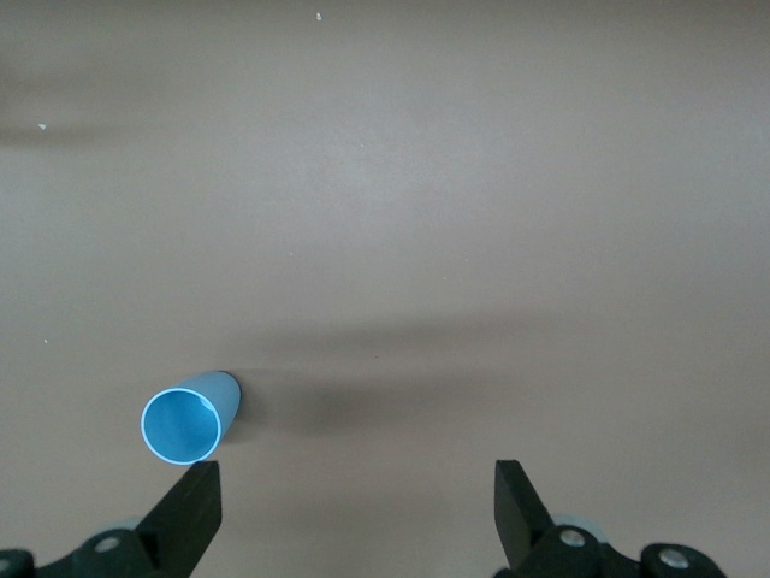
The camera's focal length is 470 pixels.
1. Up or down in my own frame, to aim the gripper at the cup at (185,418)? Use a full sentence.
In the gripper frame, the vertical direction toward the cup at (185,418) is down.
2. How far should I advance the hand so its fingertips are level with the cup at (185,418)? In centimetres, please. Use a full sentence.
For the fingertips to be even with the cup at (185,418), the arm must advance 35.0 centimetres.
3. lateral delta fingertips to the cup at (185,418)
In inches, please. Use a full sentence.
The arm's lateral step to align the jaws with the cup at (185,418) is 8.6 inches to the left.
